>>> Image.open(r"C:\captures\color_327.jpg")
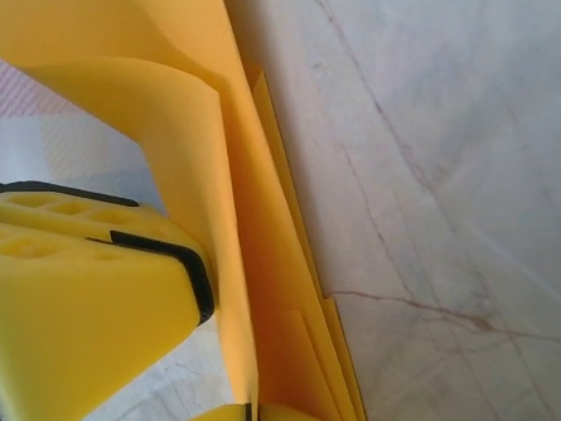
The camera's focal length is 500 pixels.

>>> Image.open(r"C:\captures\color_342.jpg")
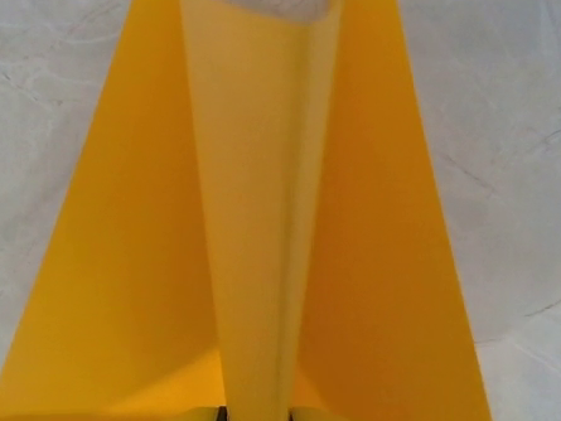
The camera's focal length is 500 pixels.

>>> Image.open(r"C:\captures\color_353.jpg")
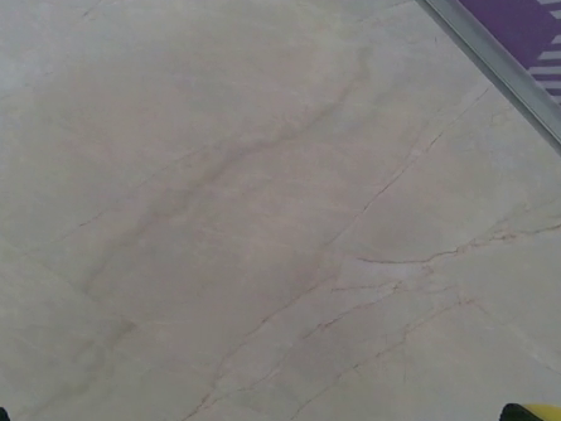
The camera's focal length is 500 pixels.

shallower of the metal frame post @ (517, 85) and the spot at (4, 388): The spot at (4, 388)
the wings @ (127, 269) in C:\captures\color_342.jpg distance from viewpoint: 0.105 metres
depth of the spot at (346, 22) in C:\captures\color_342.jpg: 0.105 metres
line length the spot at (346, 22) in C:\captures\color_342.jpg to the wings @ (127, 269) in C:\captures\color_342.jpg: 0.069 metres
